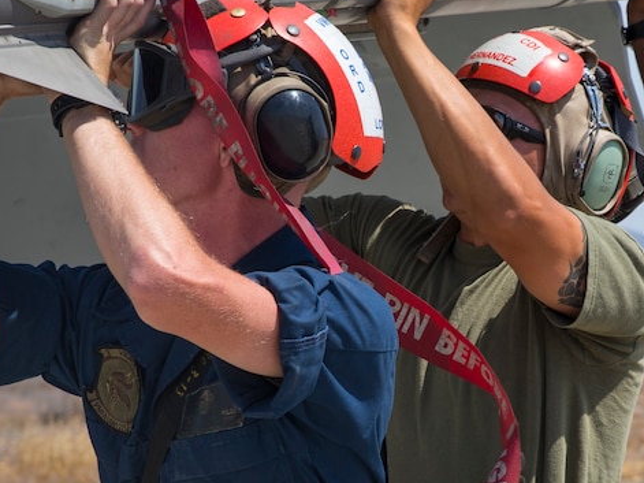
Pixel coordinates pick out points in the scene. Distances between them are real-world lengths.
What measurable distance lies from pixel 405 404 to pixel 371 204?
589 mm

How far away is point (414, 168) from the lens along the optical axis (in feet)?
18.2

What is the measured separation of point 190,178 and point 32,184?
7.93ft

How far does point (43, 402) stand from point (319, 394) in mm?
40638

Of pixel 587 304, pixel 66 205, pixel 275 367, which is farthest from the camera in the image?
pixel 66 205

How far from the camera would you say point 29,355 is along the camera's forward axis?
108 inches

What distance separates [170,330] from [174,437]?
0.26 meters

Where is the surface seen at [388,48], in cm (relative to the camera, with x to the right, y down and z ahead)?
(14, -41, 344)

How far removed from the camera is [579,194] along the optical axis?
3.57 metres

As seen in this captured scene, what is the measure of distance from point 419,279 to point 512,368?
33 centimetres

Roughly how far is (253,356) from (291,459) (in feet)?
0.75

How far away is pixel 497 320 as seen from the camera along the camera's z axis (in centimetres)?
347

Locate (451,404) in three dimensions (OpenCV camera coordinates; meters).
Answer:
(0.28, 0.35, 3.44)

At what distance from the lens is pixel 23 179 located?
5.04 metres

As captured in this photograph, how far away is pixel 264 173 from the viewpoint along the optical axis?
263 centimetres

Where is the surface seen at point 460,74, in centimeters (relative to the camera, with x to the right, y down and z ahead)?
(31, -38, 368)

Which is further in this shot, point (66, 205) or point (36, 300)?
point (66, 205)

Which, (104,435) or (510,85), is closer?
(104,435)

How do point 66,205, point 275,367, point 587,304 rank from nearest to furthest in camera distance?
point 275,367, point 587,304, point 66,205

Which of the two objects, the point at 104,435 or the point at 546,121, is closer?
the point at 104,435

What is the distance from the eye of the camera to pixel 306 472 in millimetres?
2582

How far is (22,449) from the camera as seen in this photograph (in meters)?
24.2

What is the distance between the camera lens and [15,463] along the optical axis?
2342cm
